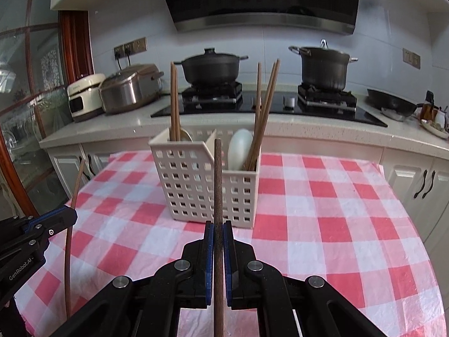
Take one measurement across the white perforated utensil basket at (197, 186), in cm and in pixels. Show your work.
Actual span ≈ 15.6 cm
Edge pixels: (199, 221), (206, 126)
Span in the image = √((206 − 199)² + (221 − 126)²) = 95 px
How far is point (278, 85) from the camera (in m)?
0.905
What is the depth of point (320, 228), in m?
0.284
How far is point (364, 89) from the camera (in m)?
0.781
